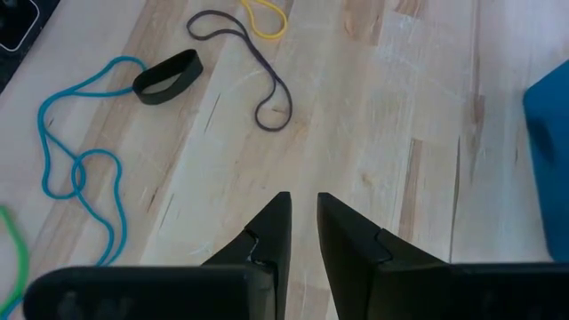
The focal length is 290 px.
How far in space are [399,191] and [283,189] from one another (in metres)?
0.095

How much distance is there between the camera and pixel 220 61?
0.802ft

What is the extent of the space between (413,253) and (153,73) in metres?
0.219

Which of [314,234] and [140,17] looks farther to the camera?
[140,17]

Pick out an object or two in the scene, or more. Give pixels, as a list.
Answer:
- wide black band (167, 76)
- blue band (80, 160)

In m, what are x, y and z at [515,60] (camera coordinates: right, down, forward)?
(0.232, -0.097, 0.287)

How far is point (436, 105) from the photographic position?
0.261m

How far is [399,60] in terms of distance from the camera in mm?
269

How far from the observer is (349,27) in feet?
0.892

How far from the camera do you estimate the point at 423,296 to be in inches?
1.78

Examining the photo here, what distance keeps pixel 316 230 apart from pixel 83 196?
0.169m

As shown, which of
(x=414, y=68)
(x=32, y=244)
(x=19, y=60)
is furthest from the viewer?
(x=414, y=68)

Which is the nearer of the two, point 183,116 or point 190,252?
point 190,252

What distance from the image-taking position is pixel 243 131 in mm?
231

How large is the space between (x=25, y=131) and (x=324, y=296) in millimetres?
247

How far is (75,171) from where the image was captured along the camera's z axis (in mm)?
206

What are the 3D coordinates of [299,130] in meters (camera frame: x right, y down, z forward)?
(0.013, -0.023, 0.237)

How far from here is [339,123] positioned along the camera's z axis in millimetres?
243
